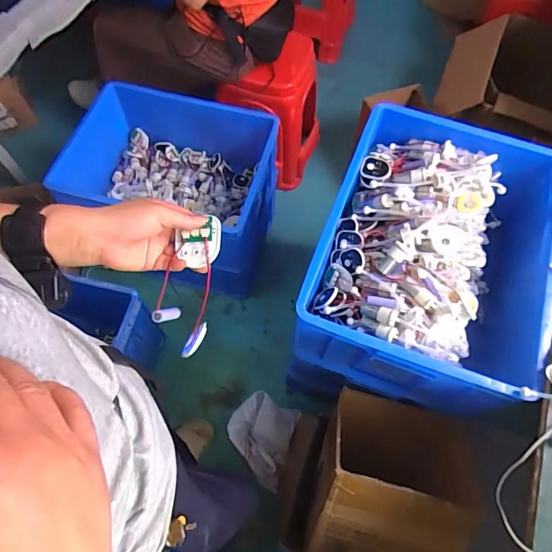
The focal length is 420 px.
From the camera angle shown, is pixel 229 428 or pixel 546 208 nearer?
pixel 546 208

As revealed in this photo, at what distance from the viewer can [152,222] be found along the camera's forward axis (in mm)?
413

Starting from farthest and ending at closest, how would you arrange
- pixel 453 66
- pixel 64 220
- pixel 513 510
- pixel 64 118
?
1. pixel 64 118
2. pixel 453 66
3. pixel 513 510
4. pixel 64 220

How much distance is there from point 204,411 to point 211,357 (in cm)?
18.2

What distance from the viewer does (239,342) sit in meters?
1.462

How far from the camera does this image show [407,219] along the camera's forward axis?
2.672ft

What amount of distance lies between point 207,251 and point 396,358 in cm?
40.9

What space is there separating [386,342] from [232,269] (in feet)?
2.233

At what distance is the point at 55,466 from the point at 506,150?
3.318 feet

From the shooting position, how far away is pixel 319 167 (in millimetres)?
1961

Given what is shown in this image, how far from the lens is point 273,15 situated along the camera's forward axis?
1293mm

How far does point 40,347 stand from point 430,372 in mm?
625

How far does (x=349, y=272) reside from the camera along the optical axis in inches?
31.43

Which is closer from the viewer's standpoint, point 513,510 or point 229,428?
point 513,510

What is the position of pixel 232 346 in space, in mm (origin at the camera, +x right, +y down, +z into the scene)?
(-152, 247, 1461)

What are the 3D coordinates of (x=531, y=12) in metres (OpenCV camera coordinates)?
(0.946, -0.975, 1.551)

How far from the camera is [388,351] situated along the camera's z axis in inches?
27.32

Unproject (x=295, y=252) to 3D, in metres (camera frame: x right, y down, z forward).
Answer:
(0.076, -0.088, 1.596)

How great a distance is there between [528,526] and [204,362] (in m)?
1.048

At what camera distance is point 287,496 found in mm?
1130

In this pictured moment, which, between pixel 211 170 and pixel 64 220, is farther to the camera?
pixel 211 170

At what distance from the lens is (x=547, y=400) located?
647mm

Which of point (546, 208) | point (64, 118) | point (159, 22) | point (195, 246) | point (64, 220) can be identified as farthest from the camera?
point (64, 118)
